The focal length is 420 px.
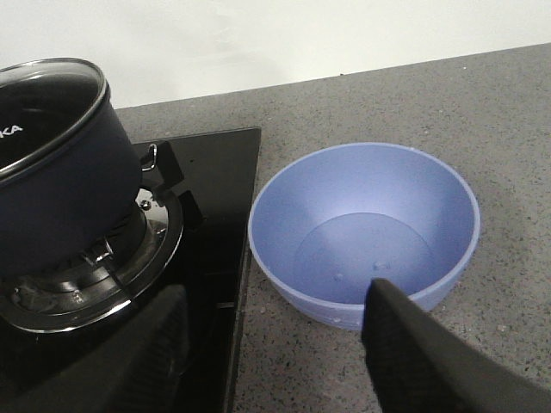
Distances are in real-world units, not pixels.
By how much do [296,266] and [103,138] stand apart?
171mm

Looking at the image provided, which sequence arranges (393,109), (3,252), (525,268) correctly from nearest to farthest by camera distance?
(3,252) → (525,268) → (393,109)

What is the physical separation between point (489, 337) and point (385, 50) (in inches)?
15.53

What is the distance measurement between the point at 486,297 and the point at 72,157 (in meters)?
0.296

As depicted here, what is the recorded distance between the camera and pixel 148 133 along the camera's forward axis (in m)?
0.544

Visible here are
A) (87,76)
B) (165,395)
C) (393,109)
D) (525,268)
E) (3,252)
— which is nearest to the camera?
(165,395)

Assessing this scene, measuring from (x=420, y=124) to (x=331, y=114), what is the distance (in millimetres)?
103

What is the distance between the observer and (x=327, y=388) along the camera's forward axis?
274 mm

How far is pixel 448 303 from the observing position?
0.984ft

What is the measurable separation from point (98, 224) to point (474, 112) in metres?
0.384

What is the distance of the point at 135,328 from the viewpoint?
8.8cm

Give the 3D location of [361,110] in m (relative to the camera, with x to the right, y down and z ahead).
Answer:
(0.096, -0.102, 0.494)

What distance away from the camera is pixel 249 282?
0.346m

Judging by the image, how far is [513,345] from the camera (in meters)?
0.271

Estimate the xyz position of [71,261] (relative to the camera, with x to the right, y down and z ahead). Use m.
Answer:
(-0.165, 0.051, 0.336)

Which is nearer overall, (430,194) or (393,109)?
(430,194)

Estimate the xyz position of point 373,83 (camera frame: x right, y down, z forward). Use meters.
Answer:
(0.118, -0.143, 0.528)

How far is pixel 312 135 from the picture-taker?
18.86 inches

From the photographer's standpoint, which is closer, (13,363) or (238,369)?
(238,369)

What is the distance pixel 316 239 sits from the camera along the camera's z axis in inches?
13.71

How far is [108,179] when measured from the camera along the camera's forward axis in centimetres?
30.4

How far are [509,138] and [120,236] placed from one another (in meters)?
0.373

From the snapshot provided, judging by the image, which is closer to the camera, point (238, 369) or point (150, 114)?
point (238, 369)
